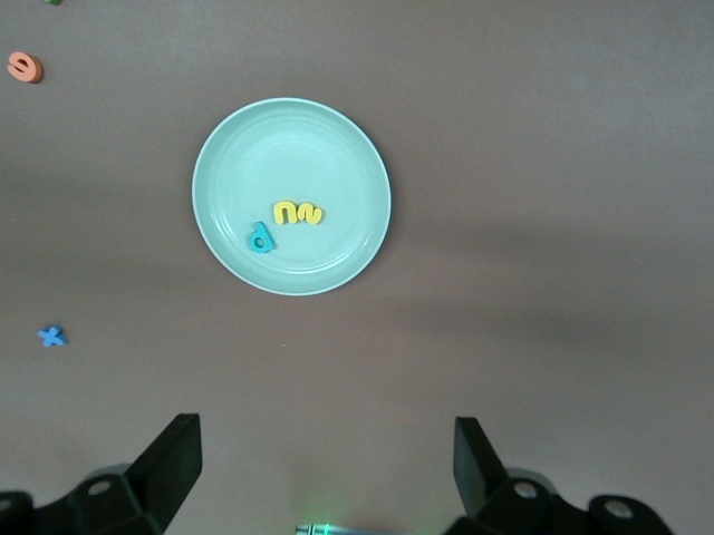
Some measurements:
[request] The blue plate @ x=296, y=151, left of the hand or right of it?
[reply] Left.
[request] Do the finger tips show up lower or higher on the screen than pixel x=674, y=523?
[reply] The finger tips are higher in the picture.
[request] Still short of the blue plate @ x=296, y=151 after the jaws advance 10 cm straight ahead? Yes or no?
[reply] Yes.
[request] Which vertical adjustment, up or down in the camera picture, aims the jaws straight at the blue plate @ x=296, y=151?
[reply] Up, in the image.
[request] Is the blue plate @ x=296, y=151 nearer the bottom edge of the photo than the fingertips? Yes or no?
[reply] No.
